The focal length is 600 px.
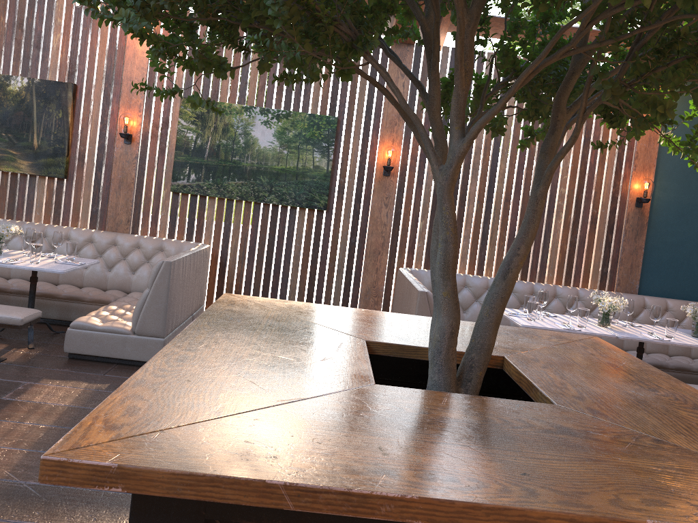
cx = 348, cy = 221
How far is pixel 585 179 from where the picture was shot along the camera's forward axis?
21.3 feet

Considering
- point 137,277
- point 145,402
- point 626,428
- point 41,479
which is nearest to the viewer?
point 41,479

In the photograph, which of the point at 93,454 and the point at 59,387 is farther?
the point at 59,387

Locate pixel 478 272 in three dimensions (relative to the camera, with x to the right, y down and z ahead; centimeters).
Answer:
(139, 56, 650)

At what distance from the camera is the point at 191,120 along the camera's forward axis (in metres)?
6.29

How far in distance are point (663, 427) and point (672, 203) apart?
5.68 metres

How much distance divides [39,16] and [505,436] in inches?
259

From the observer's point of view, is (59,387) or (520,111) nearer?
(520,111)

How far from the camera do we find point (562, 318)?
17.7 ft

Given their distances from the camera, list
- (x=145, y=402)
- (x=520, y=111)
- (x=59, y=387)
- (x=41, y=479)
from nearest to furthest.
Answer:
(x=41, y=479)
(x=145, y=402)
(x=520, y=111)
(x=59, y=387)

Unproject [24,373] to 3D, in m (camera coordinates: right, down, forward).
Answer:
(-2.29, 1.08, 4.25)

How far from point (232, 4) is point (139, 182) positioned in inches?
191

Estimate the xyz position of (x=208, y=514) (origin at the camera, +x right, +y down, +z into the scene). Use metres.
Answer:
(-0.27, 0.58, 1.18)

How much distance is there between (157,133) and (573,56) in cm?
517

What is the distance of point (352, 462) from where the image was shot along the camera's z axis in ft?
3.83

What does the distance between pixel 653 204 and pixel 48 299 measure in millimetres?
6250

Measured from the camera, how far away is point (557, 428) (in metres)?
1.50

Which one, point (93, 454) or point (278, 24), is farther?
point (278, 24)

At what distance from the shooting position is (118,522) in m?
2.59

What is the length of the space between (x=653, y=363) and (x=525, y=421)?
500 cm

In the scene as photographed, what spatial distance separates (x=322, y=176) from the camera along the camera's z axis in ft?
20.8

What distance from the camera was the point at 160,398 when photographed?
138 cm

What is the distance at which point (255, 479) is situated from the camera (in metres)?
1.05
